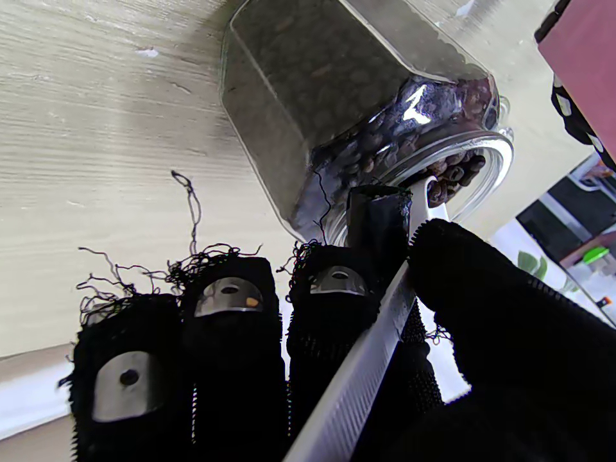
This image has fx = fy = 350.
the surface at (8,52) distance to camera = 6.4 inches.
the surface at (521,90) compared to the surface at (486,133), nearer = The surface at (486,133).
farther object (the surface at (149,59) | the surface at (230,218)) = The surface at (230,218).
